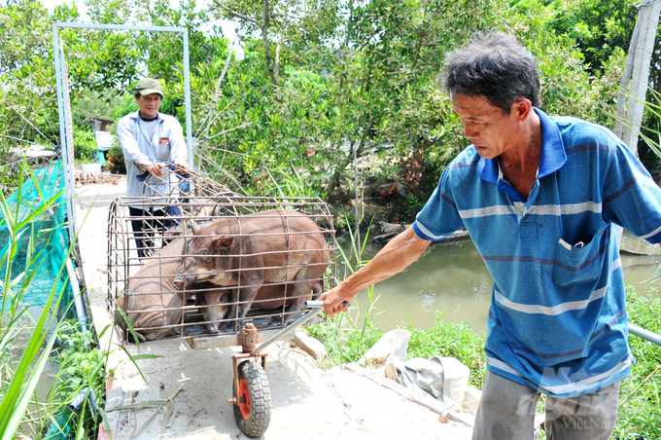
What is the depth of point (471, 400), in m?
3.434
